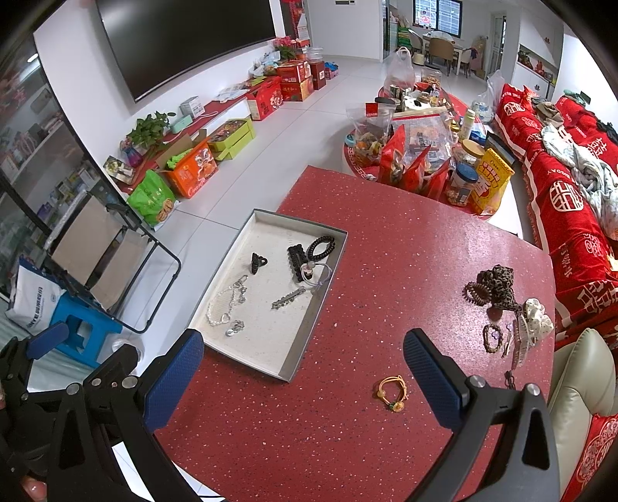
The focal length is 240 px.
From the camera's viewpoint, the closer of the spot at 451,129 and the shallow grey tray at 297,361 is the shallow grey tray at 297,361.
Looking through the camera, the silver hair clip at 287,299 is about 42.0 centimeters away.
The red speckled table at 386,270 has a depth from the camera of 43.6 centimeters.
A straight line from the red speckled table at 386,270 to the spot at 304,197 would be 25.9 centimeters long.
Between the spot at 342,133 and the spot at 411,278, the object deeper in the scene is the spot at 342,133.
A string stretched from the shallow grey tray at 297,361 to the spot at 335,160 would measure 141.9 centimeters.
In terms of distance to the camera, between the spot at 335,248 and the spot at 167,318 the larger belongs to the spot at 167,318.
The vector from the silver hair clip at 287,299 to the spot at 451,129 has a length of 96.7 centimeters.
